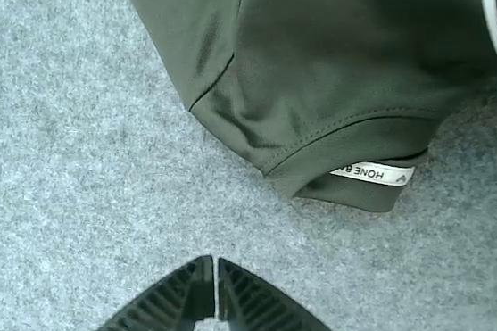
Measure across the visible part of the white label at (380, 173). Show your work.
Physical span ≈ 3.5 cm
Endpoints: (337, 169), (410, 177)
Span in the image = √((410 − 337)² + (177 − 169)²) = 73 px
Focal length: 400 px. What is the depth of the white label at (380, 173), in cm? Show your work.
Depth = focal length × physical span ÷ span in the image = 400 × 3.5 ÷ 73 = 19.2 cm
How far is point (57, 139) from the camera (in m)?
0.258
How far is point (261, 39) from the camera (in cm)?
18.9
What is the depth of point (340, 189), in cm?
20.2
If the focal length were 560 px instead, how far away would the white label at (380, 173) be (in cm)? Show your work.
Depth = focal length × physical span ÷ span in the image = 560 × 3.5 ÷ 73 = 26.8 cm
